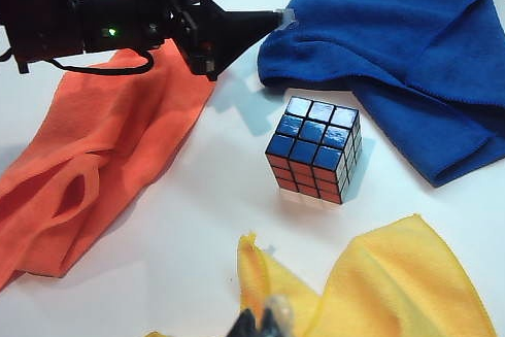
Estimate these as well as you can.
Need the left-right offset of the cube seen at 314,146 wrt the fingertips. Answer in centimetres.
1.2 centimetres right

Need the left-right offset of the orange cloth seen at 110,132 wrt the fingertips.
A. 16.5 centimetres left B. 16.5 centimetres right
A.

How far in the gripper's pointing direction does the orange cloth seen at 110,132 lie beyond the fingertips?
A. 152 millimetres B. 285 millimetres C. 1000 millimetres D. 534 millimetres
B.

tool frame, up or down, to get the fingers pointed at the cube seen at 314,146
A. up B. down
B.

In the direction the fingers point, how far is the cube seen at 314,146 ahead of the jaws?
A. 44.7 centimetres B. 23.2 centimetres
B.

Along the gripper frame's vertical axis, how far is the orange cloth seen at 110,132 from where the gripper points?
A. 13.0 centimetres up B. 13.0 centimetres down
B.

